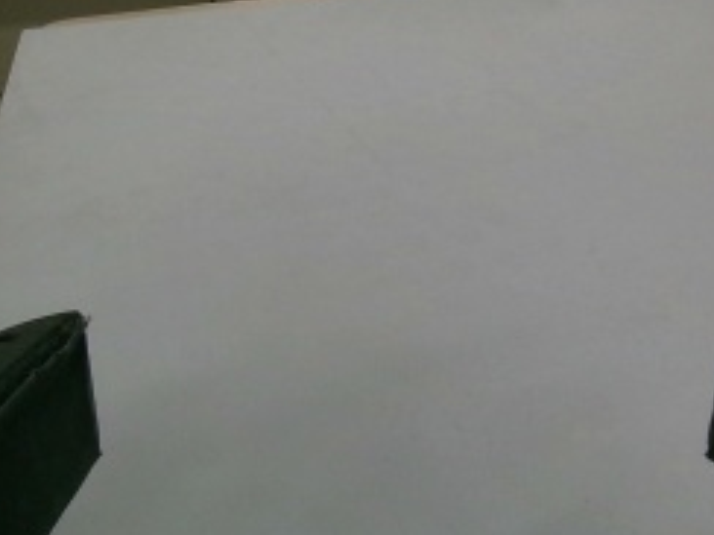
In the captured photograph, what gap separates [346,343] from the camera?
17.9 centimetres

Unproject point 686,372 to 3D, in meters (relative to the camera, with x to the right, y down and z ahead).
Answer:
(0.088, 0.028, 0.171)

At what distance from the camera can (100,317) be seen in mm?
186

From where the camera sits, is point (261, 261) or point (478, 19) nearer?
point (261, 261)

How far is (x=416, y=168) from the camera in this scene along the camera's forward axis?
9.83 inches

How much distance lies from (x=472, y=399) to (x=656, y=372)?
5.1 centimetres

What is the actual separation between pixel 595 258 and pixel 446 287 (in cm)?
5.2

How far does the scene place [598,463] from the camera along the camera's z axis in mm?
149

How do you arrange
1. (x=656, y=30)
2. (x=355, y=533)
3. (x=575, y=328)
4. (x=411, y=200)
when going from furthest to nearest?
(x=656, y=30) > (x=411, y=200) > (x=575, y=328) > (x=355, y=533)

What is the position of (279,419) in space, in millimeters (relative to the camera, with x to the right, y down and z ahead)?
(-20, 38, 158)

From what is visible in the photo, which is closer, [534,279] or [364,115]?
[534,279]

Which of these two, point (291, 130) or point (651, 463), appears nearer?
point (651, 463)

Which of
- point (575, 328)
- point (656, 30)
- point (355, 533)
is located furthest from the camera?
point (656, 30)

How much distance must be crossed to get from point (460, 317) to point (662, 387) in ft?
0.184

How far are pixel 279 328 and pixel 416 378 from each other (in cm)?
4.2

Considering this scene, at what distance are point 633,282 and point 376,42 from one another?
0.209 metres

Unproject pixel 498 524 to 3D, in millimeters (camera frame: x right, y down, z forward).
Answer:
(31, 56, 137)

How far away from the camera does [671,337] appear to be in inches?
7.14

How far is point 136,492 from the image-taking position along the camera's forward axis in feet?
0.466

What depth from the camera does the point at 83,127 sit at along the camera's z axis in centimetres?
27.5

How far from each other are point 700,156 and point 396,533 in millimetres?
206

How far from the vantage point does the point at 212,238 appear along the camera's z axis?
216 millimetres

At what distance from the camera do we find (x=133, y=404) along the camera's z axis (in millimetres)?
161
